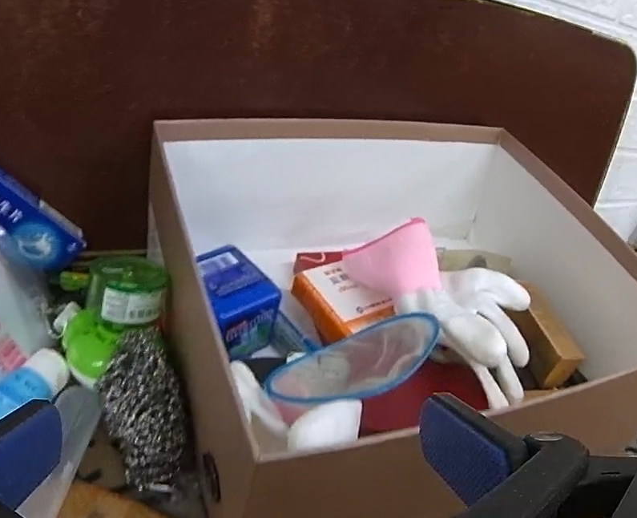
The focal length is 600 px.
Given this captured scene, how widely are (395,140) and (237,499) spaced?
32.5 cm

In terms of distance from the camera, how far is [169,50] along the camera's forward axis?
1.252 feet

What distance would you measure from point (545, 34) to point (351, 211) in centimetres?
24.3

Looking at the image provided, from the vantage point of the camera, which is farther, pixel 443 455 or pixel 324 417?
pixel 324 417

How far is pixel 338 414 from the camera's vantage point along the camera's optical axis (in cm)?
24.1

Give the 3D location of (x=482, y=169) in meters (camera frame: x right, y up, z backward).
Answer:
(0.150, 0.080, -0.527)

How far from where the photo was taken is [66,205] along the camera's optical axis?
0.413 metres

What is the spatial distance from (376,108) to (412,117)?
0.121 feet

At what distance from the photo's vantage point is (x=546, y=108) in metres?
0.536

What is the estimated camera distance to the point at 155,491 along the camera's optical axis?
0.300m

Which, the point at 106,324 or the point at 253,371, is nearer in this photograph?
the point at 106,324

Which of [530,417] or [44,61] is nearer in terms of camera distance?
[530,417]

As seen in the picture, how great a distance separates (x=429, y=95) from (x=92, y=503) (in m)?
0.393

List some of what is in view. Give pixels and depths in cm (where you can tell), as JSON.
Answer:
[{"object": "blue-rimmed clear lid", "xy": [352, 370]}, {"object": "dark wooden board", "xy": [139, 54], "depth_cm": 37.5}, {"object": "brown cardboard box", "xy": [380, 487], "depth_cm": 25.3}, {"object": "blue mint tub", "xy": [239, 290], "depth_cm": 37.4}, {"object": "pink-cuffed white glove", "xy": [448, 290], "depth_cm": 39.3}, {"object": "orange carton", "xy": [336, 306], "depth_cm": 40.4}]

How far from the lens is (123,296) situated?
0.322 m

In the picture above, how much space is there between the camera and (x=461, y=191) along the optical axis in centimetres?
53.5

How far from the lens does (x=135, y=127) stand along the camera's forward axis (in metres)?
0.402

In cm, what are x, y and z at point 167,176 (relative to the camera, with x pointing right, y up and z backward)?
(-8.7, 4.8, -33.9)
